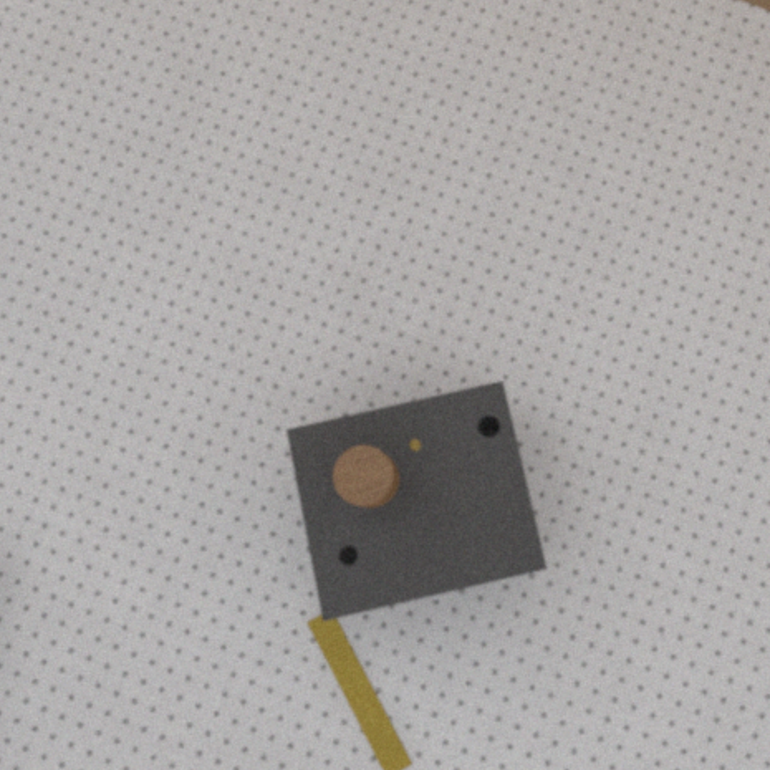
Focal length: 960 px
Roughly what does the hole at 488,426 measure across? 13 mm
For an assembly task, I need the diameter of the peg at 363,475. 32 mm
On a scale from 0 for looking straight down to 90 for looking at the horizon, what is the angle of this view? 10°
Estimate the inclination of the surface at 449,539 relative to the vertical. 90°
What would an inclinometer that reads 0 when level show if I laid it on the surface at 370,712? 0°
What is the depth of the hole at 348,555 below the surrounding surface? 20 mm
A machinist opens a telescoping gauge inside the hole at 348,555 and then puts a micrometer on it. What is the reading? 11 mm
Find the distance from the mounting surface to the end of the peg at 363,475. 38 mm
